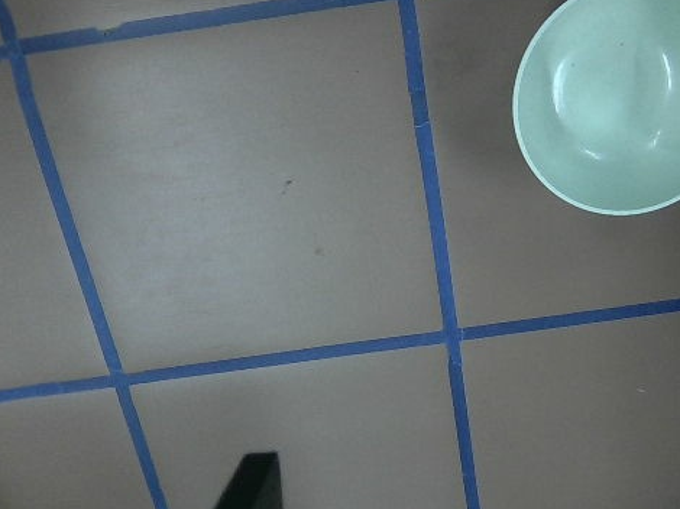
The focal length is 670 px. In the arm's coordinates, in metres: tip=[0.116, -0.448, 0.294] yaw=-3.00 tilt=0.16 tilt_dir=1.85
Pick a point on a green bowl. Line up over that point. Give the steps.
Green bowl: at (632, 94)
Spot straight below the gripper: (441, 194)
Offset right in the image ≈ 0.122 m
Offset up in the image ≈ 0.063 m
Image right, in the arm's axes = (cos(yaw), sin(yaw)) = (cos(-3.00), sin(-3.00)) = (-0.990, -0.141)
Image up, in the arm's axes = (-sin(yaw), cos(yaw)) = (0.141, -0.990)
Move = offset right × image right + offset up × image up = 0.122 × (-0.990, -0.141) + 0.063 × (0.141, -0.990) = (-0.112, -0.080) m
Target = tip + move = (0.116, -0.448) + (-0.112, -0.080) = (0.004, -0.528) m
Length of the move = √((-0.112)² + (-0.080)²) = 0.138 m
Lined up to begin with (within 0.02 m)? 0.138 ≥ 0.02, so no
